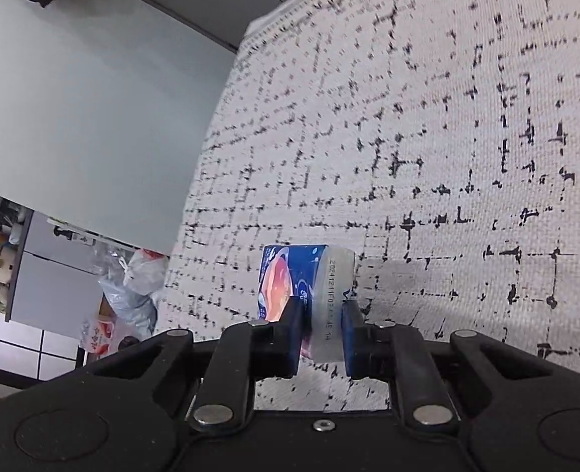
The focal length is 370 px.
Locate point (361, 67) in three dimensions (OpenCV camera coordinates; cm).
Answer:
(6.0, -14.6, 29.6)

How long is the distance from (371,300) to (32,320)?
2.610 m

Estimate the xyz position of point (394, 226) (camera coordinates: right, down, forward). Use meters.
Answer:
(0.066, -0.006, 0.232)

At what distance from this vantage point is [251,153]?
40.6 centimetres

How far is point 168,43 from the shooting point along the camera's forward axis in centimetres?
132.4

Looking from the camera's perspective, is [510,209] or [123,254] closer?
[510,209]

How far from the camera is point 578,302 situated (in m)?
0.124

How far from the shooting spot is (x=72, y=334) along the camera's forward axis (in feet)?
7.268

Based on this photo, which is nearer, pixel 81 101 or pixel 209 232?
pixel 209 232

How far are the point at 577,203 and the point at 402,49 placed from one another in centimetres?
19.1

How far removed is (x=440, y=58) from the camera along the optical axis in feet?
0.754

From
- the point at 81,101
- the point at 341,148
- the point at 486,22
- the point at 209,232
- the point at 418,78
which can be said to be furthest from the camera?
the point at 81,101

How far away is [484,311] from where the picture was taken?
0.162m

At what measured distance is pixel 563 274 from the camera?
0.133 metres

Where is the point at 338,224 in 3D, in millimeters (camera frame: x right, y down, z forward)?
(36, -8, 274)

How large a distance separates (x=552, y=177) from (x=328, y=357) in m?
0.136

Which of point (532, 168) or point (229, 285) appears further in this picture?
point (229, 285)

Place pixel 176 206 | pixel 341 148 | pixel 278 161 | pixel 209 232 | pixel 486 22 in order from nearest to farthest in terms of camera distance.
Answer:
pixel 486 22
pixel 341 148
pixel 278 161
pixel 209 232
pixel 176 206

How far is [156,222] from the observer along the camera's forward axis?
1.397m

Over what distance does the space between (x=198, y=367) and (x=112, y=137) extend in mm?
1392

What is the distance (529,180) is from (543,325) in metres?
0.074

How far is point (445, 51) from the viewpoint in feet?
0.747

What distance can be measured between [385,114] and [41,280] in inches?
99.70
